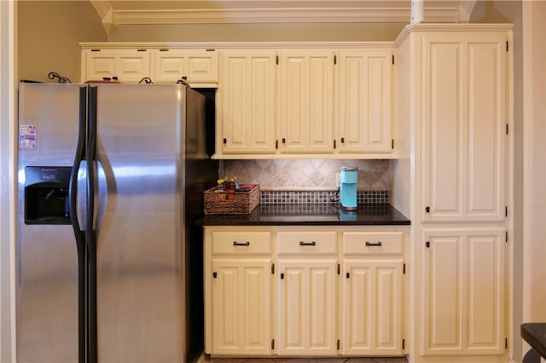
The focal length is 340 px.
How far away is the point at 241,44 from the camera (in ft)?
8.23

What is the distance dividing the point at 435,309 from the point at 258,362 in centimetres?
118

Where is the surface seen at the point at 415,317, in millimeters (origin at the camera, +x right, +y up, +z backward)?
(888, -850, -2133)

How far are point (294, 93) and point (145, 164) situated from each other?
47.0 inches

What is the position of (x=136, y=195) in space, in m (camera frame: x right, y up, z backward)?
(-0.76, -0.08, -1.89)

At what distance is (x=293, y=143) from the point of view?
8.25ft

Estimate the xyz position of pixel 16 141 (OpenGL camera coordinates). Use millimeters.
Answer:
(-1411, 218, -1879)

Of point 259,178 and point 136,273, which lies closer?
point 136,273

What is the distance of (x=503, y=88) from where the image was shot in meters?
2.10

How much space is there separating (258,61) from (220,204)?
1.08 m

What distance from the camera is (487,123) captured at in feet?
6.89

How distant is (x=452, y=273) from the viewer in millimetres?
2125

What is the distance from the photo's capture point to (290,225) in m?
2.17

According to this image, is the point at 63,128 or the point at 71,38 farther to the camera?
the point at 71,38

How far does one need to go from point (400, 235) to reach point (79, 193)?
6.24 feet

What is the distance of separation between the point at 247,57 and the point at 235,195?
101cm

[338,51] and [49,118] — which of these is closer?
[49,118]

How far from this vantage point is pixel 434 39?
210 cm

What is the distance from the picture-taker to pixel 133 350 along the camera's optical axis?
193 cm

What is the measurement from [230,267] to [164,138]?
90 centimetres

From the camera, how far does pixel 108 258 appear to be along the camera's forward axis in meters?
1.90
